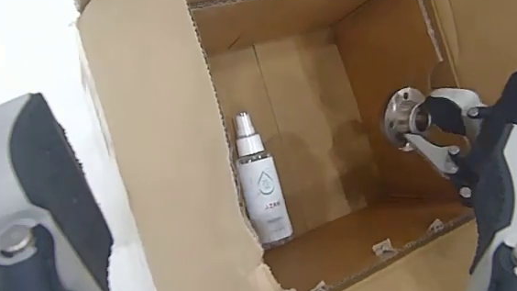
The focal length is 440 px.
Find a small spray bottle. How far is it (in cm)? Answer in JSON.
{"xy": [264, 199], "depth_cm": 44.6}
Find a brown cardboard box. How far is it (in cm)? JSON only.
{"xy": [166, 17], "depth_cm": 20.1}
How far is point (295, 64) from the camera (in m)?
0.528
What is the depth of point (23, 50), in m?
0.409
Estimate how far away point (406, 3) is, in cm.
43.3
